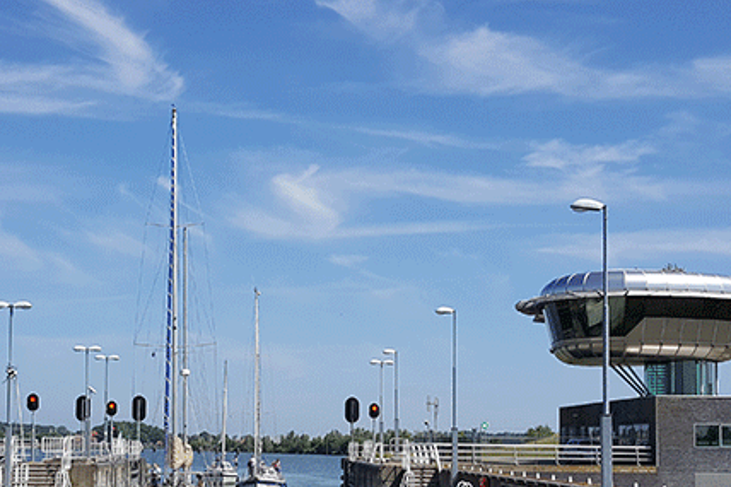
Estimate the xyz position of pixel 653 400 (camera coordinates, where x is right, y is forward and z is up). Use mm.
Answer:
(10977, 42711, -6030)

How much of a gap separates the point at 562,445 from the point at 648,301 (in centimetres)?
727

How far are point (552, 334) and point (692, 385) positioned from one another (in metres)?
6.37

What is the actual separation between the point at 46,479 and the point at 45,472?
77 centimetres

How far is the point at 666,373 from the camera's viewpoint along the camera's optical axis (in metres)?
49.3

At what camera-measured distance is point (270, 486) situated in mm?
75682

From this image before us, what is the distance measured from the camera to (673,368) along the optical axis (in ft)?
161

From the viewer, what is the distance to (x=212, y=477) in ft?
208

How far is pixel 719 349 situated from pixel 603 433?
85.6 ft

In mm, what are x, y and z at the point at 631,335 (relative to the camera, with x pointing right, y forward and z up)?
(11104, 47036, -3906)

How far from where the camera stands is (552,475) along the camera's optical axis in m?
43.3

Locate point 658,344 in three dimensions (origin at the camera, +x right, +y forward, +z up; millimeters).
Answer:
(12304, 47247, -4283)

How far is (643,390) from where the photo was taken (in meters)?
50.2

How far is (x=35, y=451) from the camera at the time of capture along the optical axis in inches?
2477

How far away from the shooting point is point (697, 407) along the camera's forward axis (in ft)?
139

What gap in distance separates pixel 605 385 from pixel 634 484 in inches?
618

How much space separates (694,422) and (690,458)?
1359mm

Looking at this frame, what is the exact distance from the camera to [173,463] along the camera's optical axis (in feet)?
158
